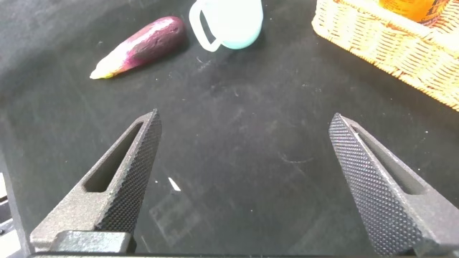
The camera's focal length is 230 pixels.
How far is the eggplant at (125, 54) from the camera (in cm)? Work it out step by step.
Real size ≈ 16.1 cm
Endpoints: (92, 71), (184, 26)
Size in the image = sqrt((184 - 92)^2 + (71 - 26)^2) = 102 px
Depth = focal length * real size / size in the image = 230 * 16.1 / 102 = 36.3 cm
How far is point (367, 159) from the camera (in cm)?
9.3
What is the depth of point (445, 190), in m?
0.209
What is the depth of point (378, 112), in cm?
24.9
